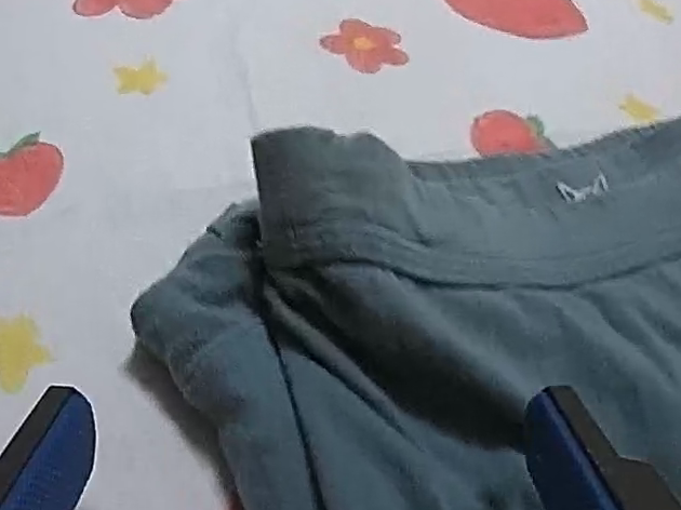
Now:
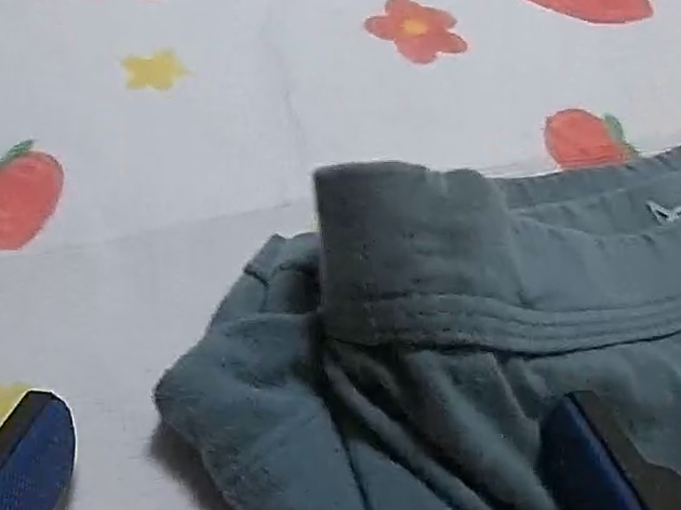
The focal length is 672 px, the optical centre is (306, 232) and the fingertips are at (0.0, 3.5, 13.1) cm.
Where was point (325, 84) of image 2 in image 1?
[283, 90]
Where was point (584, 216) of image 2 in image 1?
[494, 192]
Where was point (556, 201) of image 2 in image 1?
[469, 179]
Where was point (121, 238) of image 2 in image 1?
[109, 207]
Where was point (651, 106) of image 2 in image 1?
[574, 107]
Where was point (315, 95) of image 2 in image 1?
[273, 98]
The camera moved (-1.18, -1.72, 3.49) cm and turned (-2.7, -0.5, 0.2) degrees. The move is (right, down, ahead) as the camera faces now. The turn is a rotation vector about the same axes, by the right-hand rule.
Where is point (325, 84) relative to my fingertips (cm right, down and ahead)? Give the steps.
Same point in image 1: (283, 90)
Lens distortion: small
With the camera's turn undone = (283, 90) rotated by (2.7, 0.5, -0.2) degrees = (288, 57)
Shift in x = 288 - 325 = -37 px
Pixels from centre = 288 - 306 = -18 px
Depth = (focal length · move right - pixels from centre · move ahead) / shift = (672 · (-1.18) - (-18) · 3.49) / (-37) = (-792.96 - (-62.82)) / (-37) = -730.14 / (-37) = 19.7 cm
Right of the camera = (x - centre x) · depth / focal length = (325 - 306) · 19.7 / 672 = 0.6 cm
Down from the camera = (y - centre y) · depth / focal length = (84 - 232) · 19.7 / 672 = -4.3 cm
From the fingertips = (right, down, depth) - fingertips = (0.6, -4.3, 19.7) - (0.0, 3.5, 13.1) = (0.6, -7.8, 6.6) cm
Would closing now pinch that exact spot? no
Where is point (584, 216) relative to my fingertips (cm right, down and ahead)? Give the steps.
Same point in image 1: (494, 192)
Lens distortion: too large to triangulate
Depth ≈ 15.1 cm
Right of the camera ≈ 6.7 cm
Down from the camera ≈ -0.4 cm
From the fingertips = (right, down, depth) - fingertips = (6.7, -0.4, 15.1) - (0.0, 3.5, 13.1) = (6.7, -3.9, 2.0) cm
Would closing now pinch that exact spot? no
